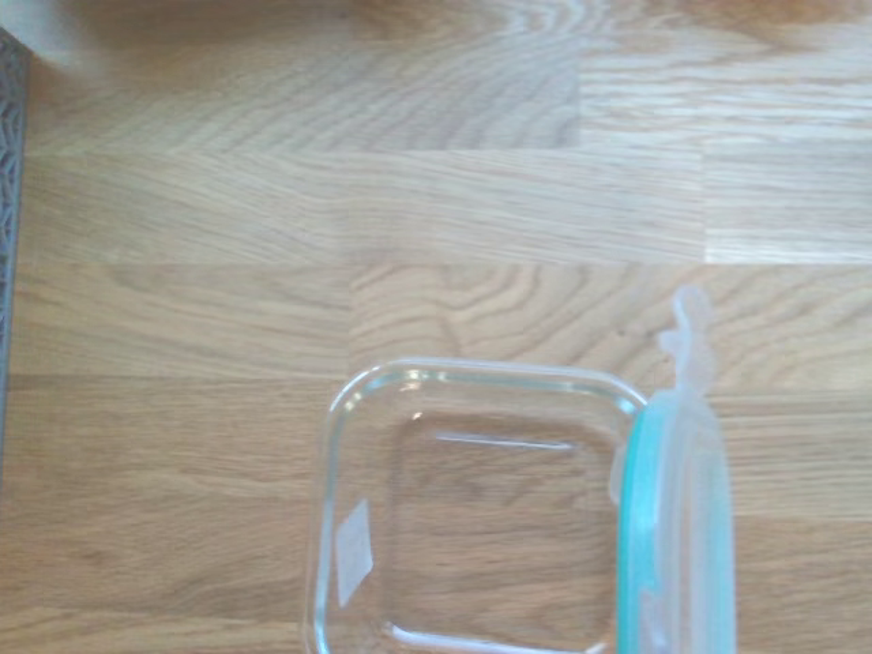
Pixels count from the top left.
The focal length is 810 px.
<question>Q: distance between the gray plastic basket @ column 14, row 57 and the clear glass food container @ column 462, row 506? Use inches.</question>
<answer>11.4</answer>
